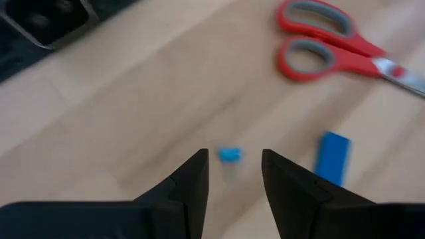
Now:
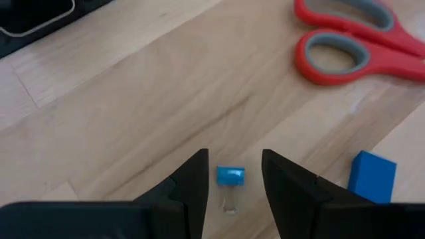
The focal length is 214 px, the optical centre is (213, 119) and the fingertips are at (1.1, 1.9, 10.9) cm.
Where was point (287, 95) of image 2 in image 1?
[271, 90]
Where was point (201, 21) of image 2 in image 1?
[200, 30]
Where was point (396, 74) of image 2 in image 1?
[353, 71]
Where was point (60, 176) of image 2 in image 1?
[92, 166]
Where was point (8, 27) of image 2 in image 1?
[39, 38]
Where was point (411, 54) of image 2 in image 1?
[364, 55]
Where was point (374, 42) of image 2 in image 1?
[337, 46]
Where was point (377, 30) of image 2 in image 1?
[340, 36]
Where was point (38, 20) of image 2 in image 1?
[62, 32]
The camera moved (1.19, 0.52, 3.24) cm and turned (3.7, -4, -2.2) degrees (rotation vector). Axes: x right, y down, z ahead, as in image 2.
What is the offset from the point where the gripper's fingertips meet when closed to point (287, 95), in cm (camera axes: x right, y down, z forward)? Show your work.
Same point in image 1: (271, 90)
Lens distortion: small
Without the rotation = (271, 90) rotated by (-3.7, 4, 2.2) degrees = (288, 106)
Shift in y = 106 - 95 = 11 px
Pixels from centre = 106 - 119 = -13 px
Depth = (focal length * move down - pixels from centre * move ahead) / shift = (214 * 0.52 - (-13) * 3.24) / 11 = (111.28 - (-42.12)) / 11 = 153.4 / 11 = 13.9 cm
Right of the camera = (x - centre x) * depth / focal length = (287 - 213) * 13.9 / 214 = 4.8 cm
Down from the camera = (y - centre y) * depth / focal length = (95 - 119) * 13.9 / 214 = -1.6 cm
From the fingertips = (right, down, depth) - fingertips = (4.8, -1.6, 13.9) - (1.1, 1.9, 10.9) = (3.7, -3.5, 3.0) cm
Would the fingertips close on that exact spot? no
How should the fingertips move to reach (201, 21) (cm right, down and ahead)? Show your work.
Same point in image 1: (200, 30)
Lens distortion: small
Without the rotation = (200, 30) rotated by (-3.7, 4, 2.2) degrees = (218, 46)
Shift in y = 46 - 21 = 25 px
Pixels from centre = 46 - 119 = -73 px
Depth = (focal length * move down - pixels from centre * move ahead) / shift = (214 * 0.52 - (-73) * 3.24) / 25 = (111.28 - (-236.52)) / 25 = 347.8 / 25 = 13.9 cm
Right of the camera = (x - centre x) * depth / focal length = (201 - 213) * 13.9 / 214 = -0.8 cm
Down from the camera = (y - centre y) * depth / focal length = (21 - 119) * 13.9 / 214 = -6.4 cm
From the fingertips = (right, down, depth) - fingertips = (-0.8, -6.4, 13.9) - (1.1, 1.9, 10.9) = (-1.9, -8.3, 3.0) cm
Would the fingertips close on that exact spot? no
